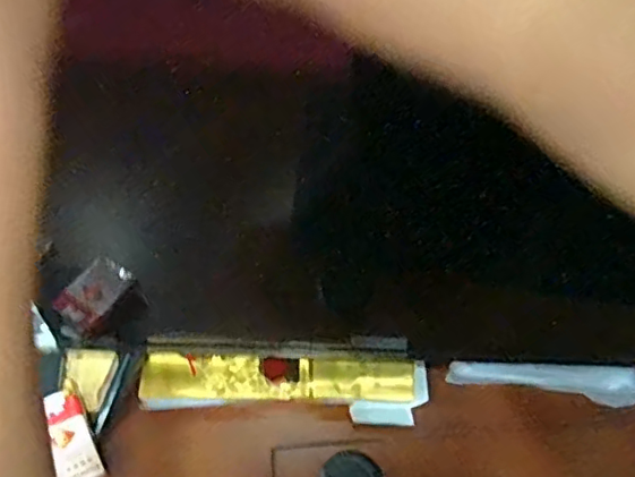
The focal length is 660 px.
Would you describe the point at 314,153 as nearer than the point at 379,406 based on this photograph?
No

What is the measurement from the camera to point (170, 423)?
2.198 ft

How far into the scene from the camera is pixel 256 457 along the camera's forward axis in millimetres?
669

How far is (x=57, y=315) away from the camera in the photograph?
0.705 m

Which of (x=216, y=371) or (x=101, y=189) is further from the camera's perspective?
(x=101, y=189)

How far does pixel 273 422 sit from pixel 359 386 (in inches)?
3.88

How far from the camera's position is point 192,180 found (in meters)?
0.797

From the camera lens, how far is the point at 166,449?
65.9cm

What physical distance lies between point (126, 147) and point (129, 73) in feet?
0.280

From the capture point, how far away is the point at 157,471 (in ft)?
2.124

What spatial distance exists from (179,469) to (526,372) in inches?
14.71

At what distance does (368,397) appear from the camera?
67.2 centimetres

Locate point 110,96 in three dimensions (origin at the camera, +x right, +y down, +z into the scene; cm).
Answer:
(-23.8, -16.2, 75.2)

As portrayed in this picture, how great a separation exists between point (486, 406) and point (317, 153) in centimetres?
34.6

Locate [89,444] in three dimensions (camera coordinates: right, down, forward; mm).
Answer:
(-221, 200, 626)

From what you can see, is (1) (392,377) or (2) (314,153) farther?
(2) (314,153)

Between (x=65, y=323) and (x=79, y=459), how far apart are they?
159 mm

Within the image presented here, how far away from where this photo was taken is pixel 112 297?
0.737 metres

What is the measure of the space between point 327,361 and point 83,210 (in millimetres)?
338

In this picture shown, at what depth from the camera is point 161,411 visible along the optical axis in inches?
26.37

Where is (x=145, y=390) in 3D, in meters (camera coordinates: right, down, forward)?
(-0.179, 0.157, 0.671)
